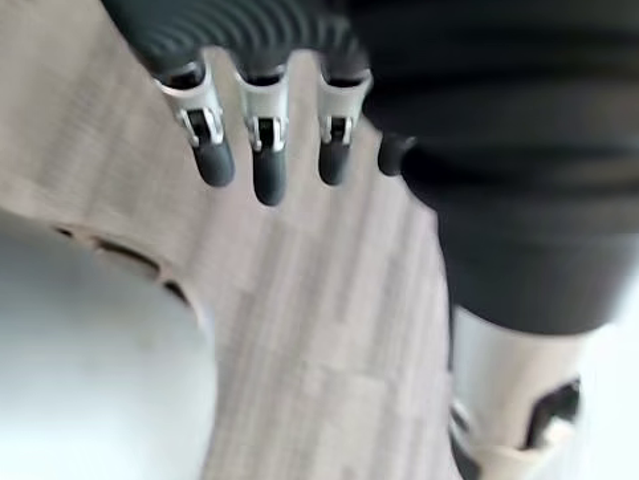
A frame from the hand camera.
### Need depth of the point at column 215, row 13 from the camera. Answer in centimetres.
The depth is 7 cm.

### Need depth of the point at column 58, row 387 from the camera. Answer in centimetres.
The depth is 7 cm.

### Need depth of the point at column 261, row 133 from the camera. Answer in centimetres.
The depth is 16 cm.

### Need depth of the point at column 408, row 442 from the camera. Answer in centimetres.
The depth is 93 cm.

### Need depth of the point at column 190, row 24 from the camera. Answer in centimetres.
The depth is 8 cm.

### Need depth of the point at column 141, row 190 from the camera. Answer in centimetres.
The depth is 64 cm.

